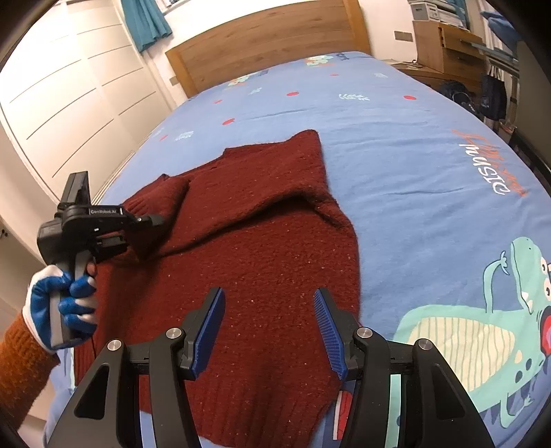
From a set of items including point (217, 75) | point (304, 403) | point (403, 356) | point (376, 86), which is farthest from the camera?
point (217, 75)

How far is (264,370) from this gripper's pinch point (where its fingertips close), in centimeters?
8.4

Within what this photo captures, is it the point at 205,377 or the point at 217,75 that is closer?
the point at 205,377

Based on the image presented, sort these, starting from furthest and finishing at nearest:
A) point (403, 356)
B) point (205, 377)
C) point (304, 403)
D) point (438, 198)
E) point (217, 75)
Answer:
point (217, 75), point (438, 198), point (205, 377), point (304, 403), point (403, 356)

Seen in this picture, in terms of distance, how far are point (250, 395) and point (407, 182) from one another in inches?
11.97

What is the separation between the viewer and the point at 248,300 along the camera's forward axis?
7.75 inches

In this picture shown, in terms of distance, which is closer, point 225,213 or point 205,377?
point 205,377

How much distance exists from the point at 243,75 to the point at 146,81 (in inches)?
34.80

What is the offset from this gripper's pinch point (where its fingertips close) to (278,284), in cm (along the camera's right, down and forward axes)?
(0.6, 1.1, 6.7)

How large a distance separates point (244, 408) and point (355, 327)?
0.141 metres

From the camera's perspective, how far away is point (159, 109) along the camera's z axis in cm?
143.4

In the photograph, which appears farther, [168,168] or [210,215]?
[168,168]

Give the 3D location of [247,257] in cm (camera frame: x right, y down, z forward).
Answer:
(-2.6, 2.5, 22.8)

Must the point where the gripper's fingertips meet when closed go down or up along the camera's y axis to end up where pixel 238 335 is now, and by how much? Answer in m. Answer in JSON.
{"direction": "down", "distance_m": 0.058}

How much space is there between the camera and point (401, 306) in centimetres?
15.5

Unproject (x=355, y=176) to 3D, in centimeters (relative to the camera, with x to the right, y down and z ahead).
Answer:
(11.6, -7.9, 26.9)

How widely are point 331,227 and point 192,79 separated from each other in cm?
183.1

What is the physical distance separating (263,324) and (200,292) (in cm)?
8.4

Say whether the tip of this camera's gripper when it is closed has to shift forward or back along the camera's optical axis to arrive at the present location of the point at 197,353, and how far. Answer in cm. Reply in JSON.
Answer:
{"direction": "back", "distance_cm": 6.3}

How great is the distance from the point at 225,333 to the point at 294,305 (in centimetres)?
7.4

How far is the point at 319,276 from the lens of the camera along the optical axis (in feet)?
0.614

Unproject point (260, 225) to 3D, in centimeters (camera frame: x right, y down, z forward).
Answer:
(-1.3, -1.1, 25.1)

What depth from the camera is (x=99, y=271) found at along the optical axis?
327 mm

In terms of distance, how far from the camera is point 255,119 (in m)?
0.538

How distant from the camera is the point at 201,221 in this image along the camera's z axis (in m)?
0.275

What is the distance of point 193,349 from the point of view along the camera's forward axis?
0.216ft

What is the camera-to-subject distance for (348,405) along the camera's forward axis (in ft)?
0.403
